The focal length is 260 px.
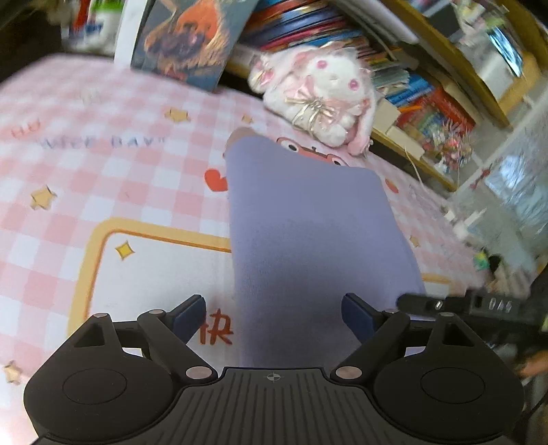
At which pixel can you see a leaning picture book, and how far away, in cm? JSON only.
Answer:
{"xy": [192, 38], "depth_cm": 29.8}

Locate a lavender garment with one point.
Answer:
(308,233)

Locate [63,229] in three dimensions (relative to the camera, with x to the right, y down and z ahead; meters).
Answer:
(-0.162, -0.005, 0.146)

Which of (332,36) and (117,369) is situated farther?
(332,36)

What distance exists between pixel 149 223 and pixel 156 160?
3.12 inches

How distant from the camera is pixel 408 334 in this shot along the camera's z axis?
0.08m

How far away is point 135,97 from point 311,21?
1.190 ft

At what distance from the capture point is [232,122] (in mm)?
334

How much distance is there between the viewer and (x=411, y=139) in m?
0.54

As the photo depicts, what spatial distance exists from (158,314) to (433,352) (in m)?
0.10

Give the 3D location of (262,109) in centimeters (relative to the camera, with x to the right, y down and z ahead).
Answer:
(-2.2, -21.6, 40.0)

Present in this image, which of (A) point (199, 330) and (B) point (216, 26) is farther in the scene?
(B) point (216, 26)

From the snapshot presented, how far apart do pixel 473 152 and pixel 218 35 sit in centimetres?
74.7

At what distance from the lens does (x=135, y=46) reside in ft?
0.98

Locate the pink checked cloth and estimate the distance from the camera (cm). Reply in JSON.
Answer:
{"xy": [86, 171], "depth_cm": 18.2}

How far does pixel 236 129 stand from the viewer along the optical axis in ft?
1.05

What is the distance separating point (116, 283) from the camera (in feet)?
0.49

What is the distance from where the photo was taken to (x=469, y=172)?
600 mm

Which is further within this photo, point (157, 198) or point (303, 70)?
point (303, 70)

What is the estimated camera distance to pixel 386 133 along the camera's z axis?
20.94 inches
